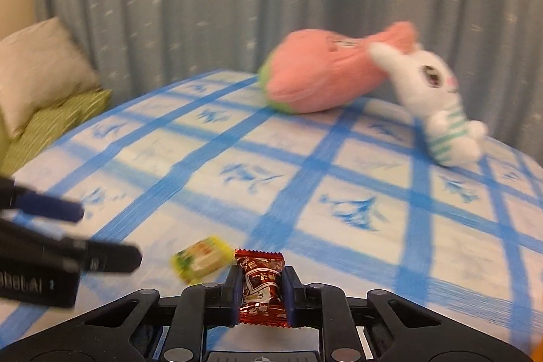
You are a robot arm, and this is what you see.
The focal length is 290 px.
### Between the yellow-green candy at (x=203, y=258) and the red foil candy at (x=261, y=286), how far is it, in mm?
71 mm.

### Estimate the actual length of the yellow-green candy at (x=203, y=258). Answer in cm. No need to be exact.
4 cm.

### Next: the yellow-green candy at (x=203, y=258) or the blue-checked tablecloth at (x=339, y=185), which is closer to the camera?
The yellow-green candy.

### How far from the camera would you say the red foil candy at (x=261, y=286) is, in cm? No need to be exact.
13 cm.

